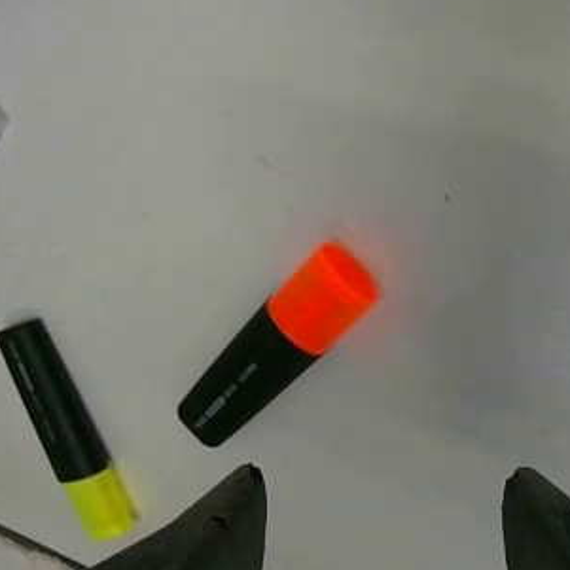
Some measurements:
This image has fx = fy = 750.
If a horizontal line sweeps down the photo from its top edge, which would it touch first, the orange-capped highlighter at (332, 292) or the yellow-capped highlighter at (78, 457)?
Answer: The orange-capped highlighter
A hand reaching in from which edge of the photo is less likely to knock the yellow-capped highlighter at (78, 457), left or right?
Answer: Right
If this picture were rotated 90 degrees clockwise, which of the orange-capped highlighter at (332, 292) or the yellow-capped highlighter at (78, 457) would be further left?
Answer: The yellow-capped highlighter
To shrink the gap between the yellow-capped highlighter at (78, 457) and the orange-capped highlighter at (332, 292), which way in the picture should the yellow-capped highlighter at (78, 457) be slid, left or right?
Answer: Right
